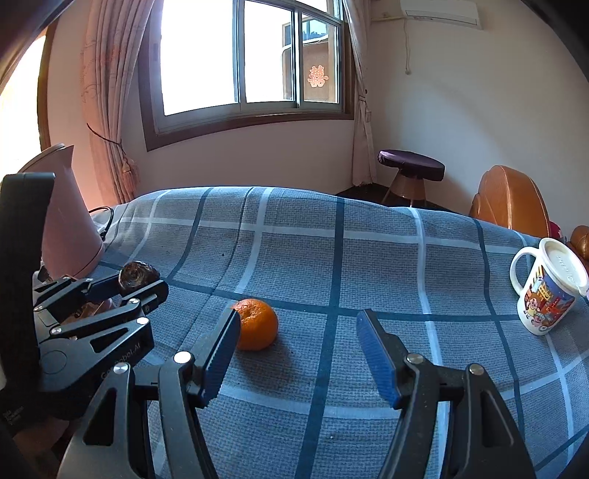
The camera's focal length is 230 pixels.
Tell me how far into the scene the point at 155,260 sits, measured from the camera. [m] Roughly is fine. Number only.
0.29
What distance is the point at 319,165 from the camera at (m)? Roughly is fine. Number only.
1.82
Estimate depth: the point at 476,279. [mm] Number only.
223
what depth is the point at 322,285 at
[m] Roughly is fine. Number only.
0.25
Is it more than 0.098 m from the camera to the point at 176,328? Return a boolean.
true
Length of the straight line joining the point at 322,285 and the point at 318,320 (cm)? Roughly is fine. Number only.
5
